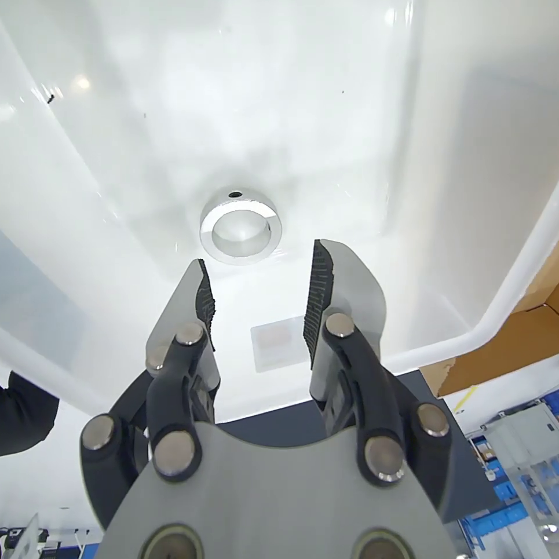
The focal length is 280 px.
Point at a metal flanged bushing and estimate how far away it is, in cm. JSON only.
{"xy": [239, 223], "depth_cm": 17.4}
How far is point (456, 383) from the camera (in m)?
0.313
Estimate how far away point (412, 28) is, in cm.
12.4
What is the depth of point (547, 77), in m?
0.115
